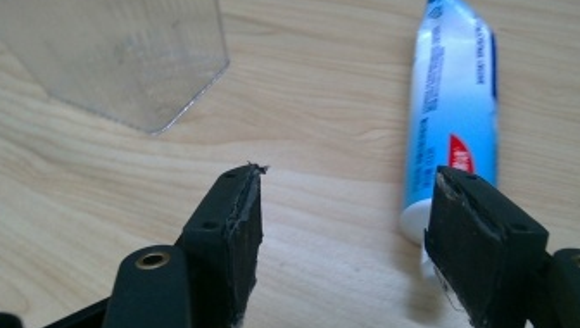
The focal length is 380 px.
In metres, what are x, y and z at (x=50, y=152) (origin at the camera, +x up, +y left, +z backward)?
(0.006, 0.138, -0.227)

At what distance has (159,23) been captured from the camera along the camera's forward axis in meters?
0.196

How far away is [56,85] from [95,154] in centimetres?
5.6

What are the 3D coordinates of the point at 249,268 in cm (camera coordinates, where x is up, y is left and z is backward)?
(-2.4, 0.9, -8.6)

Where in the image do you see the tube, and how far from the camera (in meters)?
(454, 114), 0.170 meters

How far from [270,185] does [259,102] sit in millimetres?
66

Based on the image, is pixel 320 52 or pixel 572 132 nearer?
pixel 572 132

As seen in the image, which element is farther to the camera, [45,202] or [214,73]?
[214,73]

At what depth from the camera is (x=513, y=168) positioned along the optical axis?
18.7cm

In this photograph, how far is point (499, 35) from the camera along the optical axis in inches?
10.37

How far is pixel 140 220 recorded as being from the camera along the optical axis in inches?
7.50

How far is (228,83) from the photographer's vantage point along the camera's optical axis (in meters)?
0.254

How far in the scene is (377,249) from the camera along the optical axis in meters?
0.167

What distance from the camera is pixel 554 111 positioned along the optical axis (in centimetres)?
21.1

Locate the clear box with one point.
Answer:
(113, 45)

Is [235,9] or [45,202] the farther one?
[235,9]

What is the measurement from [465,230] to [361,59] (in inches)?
7.75

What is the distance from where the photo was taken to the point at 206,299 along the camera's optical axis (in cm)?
7.4

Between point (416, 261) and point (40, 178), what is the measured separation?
203 millimetres
